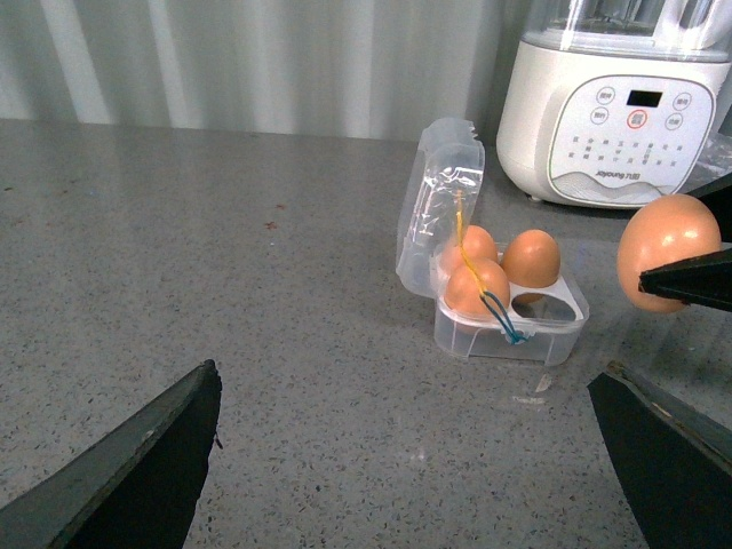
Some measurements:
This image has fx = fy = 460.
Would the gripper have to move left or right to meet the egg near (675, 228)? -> Right
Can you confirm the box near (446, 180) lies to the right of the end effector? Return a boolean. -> True
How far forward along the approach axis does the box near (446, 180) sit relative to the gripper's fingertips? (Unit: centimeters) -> 17 centimeters
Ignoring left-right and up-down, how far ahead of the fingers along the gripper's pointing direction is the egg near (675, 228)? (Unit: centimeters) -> 12 centimeters
